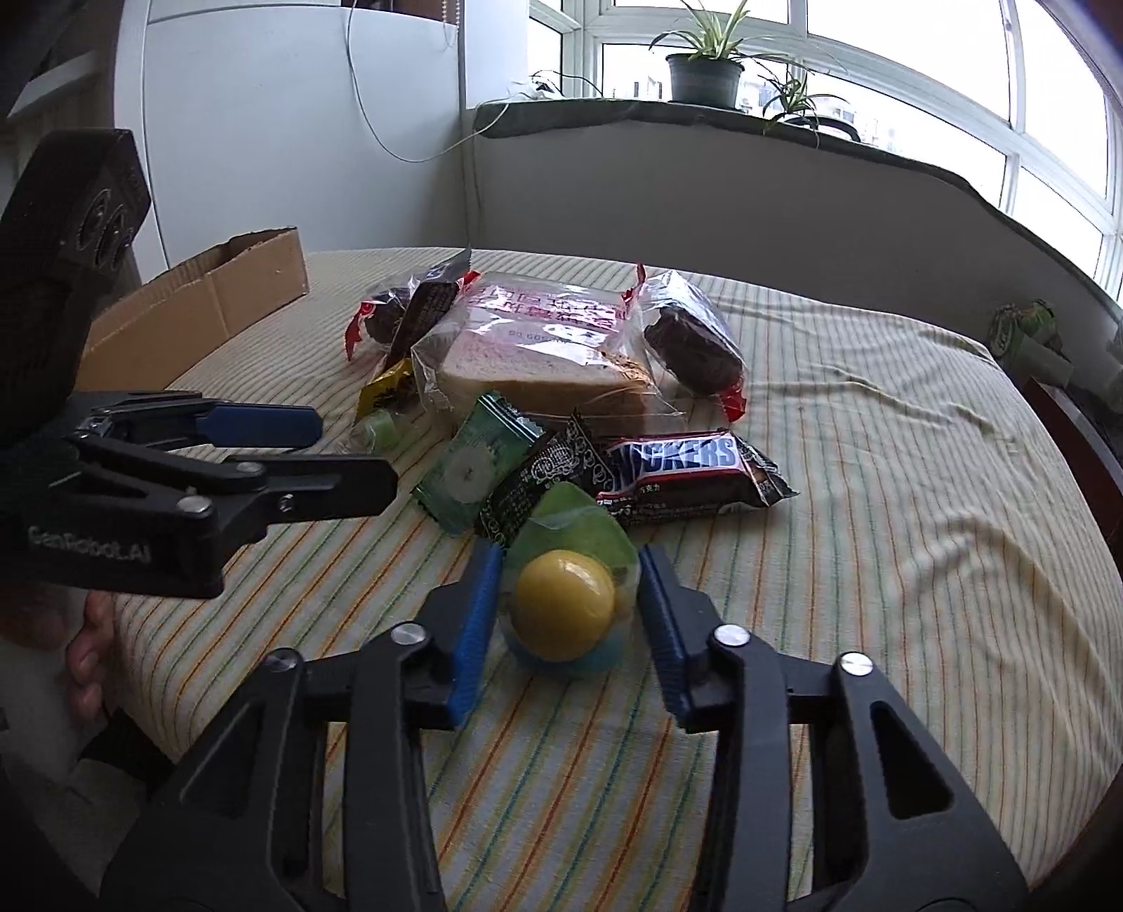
The estimate for the length of the green packet at (493, 441) is 0.045 metres.
The cardboard box lies at roughly 0.248 metres from the camera.
The segment joining the cardboard box at (239, 267) and the green packet at (493, 441) has a length of 0.292 metres.
